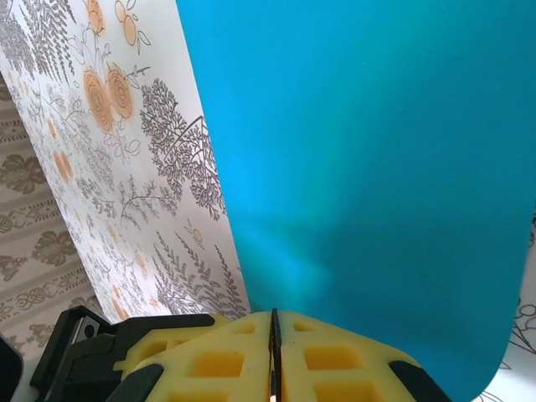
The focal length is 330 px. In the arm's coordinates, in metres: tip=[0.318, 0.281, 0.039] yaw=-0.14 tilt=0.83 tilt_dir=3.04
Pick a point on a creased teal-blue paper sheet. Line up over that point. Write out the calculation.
Creased teal-blue paper sheet: at (373, 123)
Going straight down, the gripper lands at: (327, 285)
Error right in the image ≈ 0.010 m
Error up in the image ≈ 0.055 m
Image right, in the arm's axes = (cos(yaw), sin(yaw)) = (cos(-0.14), sin(-0.14)) = (0.990, -0.140)
Image up, in the arm's axes = (-sin(yaw), cos(yaw)) = (0.140, 0.990)
Move = error right · image right + error up · image up = 0.010 · (0.990, -0.140) + 0.055 · (0.140, 0.990) = (0.018, 0.053) m
New position = tip + move = (0.318, 0.281) + (0.018, 0.053) = (0.336, 0.334) m
Distance to move = √(0.018² + 0.053²) = 0.056 m
Already lined up (within 0.02 m)? 0.056 ≥ 0.02, so no
